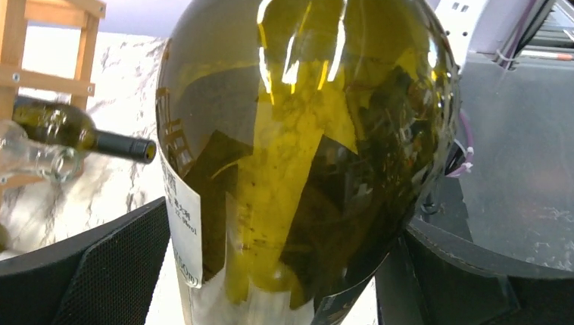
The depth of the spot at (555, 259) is 392mm.
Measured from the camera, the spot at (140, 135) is 489mm away.
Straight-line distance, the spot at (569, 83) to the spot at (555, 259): 418mm.
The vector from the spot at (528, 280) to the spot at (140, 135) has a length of 510mm.
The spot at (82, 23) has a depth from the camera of 407mm.
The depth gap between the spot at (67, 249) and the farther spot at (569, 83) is 542mm.
